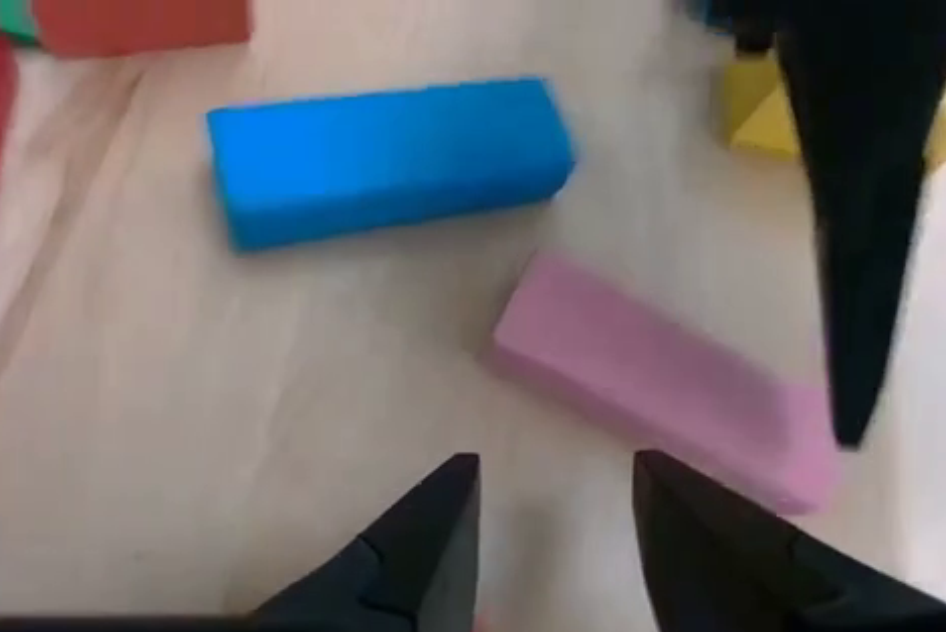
When a scanner sweeps this picture from top to bottom, does it reach the pink block located at (654, 380) later than the yellow block located at (753, 93)?
A) no
B) yes
Answer:
B)
To stack the blue block located at (398, 158) on top of the yellow block located at (753, 93), which way across the picture must the blue block located at (398, 158) be moved, right or left?
A) right
B) left
Answer:
A)
If the blue block located at (398, 158) were exchanged with the pink block located at (654, 380), would the blue block located at (398, 158) have to travel leftward in the camera's view?
A) no
B) yes
Answer:
A)
